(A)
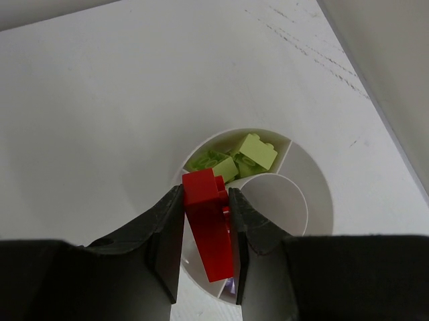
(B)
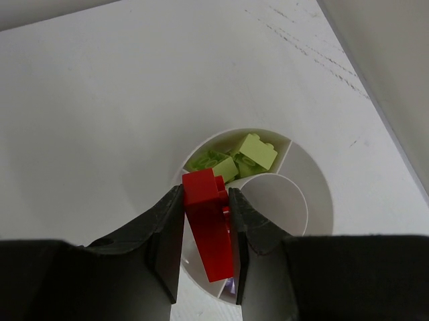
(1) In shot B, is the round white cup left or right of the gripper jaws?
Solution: right
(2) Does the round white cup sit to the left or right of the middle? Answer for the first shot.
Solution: right
